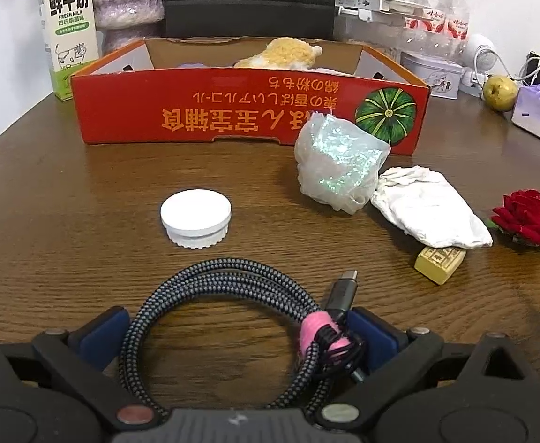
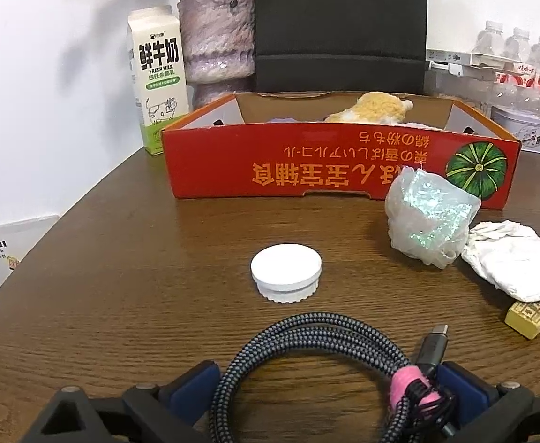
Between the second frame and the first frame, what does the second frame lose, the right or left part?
right
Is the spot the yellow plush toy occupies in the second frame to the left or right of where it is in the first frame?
right
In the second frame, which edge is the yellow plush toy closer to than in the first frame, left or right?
right
